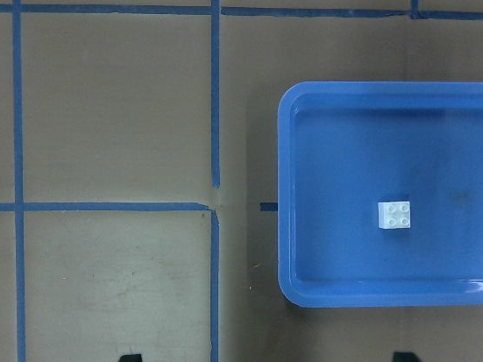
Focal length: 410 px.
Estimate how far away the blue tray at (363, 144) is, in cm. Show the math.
Real size ≈ 25.8 cm
Opposite edges: (397, 82), (397, 305)
Apparent size = 305 - 82 = 223 px
Distance = focal length · real size / apparent size = 410 · 25.8 / 223 = 47.4 cm
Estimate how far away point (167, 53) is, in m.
0.478
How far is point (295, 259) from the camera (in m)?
0.508
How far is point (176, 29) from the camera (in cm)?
47.5
